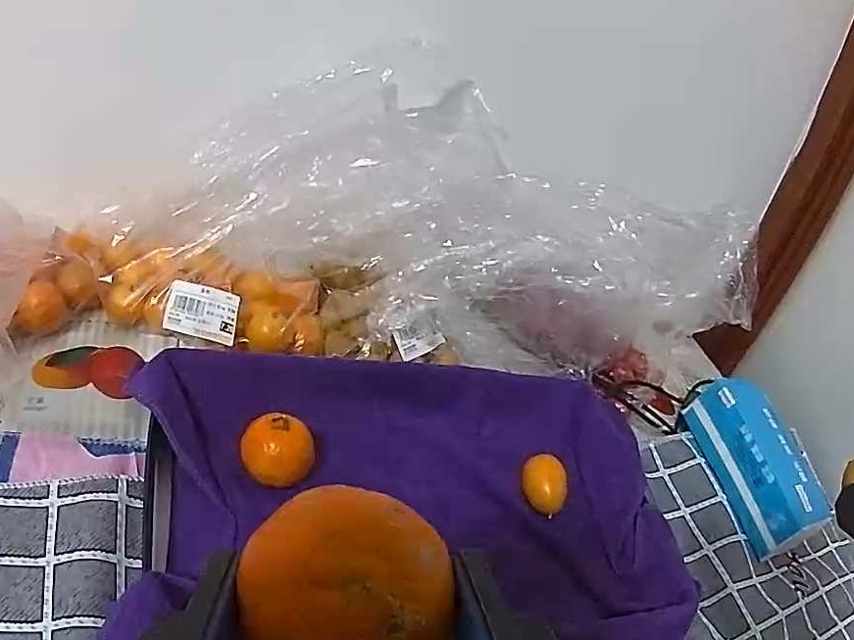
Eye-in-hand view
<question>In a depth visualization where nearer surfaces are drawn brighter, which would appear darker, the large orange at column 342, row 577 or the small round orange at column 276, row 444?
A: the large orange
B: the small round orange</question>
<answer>B</answer>
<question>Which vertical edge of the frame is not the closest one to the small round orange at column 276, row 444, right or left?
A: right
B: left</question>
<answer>A</answer>
